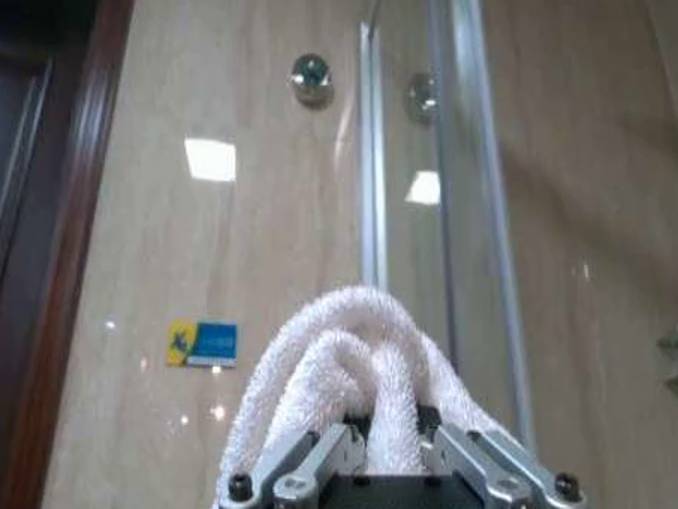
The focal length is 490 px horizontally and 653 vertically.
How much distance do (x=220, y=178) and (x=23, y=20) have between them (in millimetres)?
630

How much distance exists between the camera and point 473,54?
57.1cm

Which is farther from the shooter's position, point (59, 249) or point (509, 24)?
point (509, 24)

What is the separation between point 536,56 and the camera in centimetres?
124.9

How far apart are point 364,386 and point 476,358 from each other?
344mm

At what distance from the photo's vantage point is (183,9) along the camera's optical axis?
1.15 metres

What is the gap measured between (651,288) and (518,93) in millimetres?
461

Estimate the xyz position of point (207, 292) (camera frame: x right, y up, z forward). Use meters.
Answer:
(-0.250, -0.054, 0.931)

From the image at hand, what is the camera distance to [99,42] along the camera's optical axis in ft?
3.54

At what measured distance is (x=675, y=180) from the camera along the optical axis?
117.1 centimetres

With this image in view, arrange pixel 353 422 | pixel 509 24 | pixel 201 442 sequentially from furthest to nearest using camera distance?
pixel 509 24, pixel 201 442, pixel 353 422

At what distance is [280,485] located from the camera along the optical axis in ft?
0.41

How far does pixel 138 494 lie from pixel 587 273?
37.26 inches

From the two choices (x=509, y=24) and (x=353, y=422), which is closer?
(x=353, y=422)

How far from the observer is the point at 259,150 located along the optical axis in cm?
105.1

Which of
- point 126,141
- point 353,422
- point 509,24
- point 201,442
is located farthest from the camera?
point 509,24

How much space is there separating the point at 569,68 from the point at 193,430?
1119mm

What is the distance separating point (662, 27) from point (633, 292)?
0.66m

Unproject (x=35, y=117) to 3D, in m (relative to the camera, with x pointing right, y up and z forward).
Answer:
(-0.686, 0.232, 1.123)

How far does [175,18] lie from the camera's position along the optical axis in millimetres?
1139

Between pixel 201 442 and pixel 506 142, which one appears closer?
pixel 201 442

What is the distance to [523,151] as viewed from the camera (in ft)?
3.73

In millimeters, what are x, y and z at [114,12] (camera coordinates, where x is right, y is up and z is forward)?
(-503, 406, 1109)
